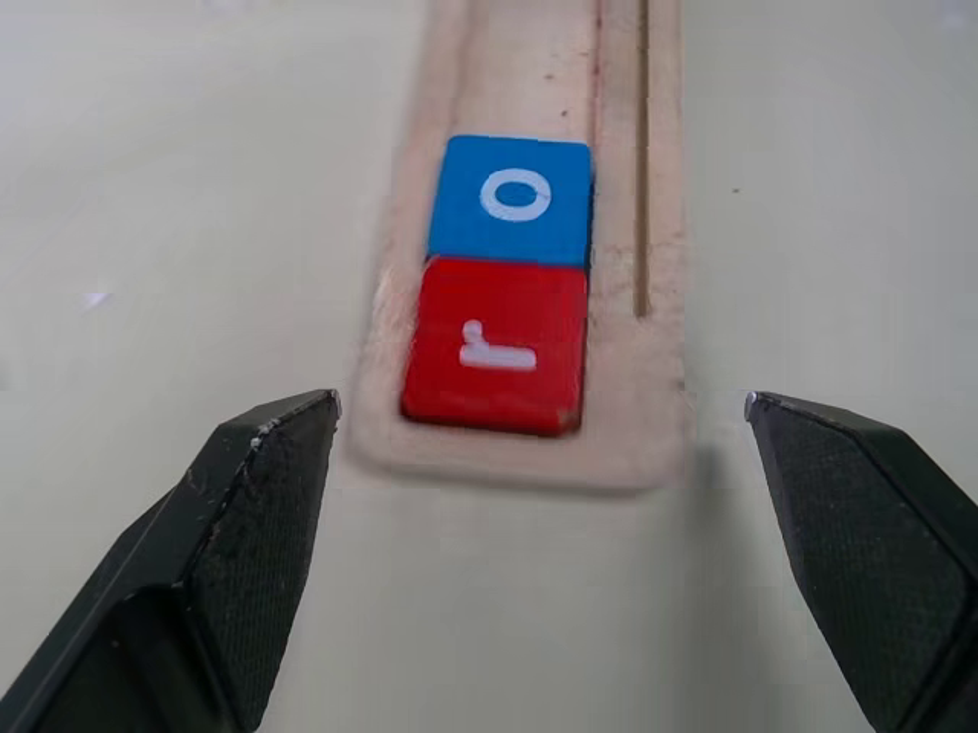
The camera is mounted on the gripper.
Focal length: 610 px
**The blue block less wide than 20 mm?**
No.

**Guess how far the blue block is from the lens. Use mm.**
Roughly 121 mm.

